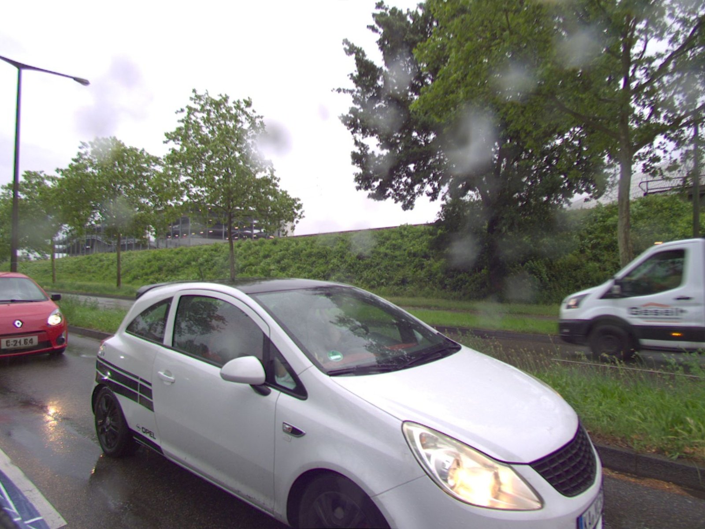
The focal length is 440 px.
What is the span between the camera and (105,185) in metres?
30.6

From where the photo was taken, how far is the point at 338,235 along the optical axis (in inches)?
1672

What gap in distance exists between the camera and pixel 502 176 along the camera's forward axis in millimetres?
24154

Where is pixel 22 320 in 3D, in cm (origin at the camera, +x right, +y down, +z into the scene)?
(-535, 89, 706)

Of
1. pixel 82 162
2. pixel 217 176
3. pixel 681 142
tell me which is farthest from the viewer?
pixel 82 162

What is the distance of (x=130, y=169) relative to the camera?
32640 mm

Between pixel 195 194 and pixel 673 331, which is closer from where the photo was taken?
pixel 673 331

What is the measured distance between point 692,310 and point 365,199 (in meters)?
19.2

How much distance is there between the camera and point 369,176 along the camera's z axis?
2458 centimetres

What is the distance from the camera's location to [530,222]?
76.0ft

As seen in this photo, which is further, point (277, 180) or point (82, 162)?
point (82, 162)

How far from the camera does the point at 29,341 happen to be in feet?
23.2

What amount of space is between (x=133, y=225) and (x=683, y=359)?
106 ft

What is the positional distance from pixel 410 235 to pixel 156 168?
20964mm

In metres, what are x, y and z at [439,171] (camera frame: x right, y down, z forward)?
(3.96, -4.11, 19.95)

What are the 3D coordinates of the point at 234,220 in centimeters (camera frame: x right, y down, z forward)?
(-716, -257, 2645)

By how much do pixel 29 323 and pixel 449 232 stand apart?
20239 millimetres

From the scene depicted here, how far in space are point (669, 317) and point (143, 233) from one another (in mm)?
34593

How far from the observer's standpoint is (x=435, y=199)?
21.8m

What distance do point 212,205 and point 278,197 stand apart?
379 centimetres

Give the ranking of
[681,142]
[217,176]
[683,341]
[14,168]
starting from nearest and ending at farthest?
[683,341], [681,142], [14,168], [217,176]

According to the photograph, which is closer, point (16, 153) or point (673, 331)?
point (673, 331)

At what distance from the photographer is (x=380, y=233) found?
39963 mm
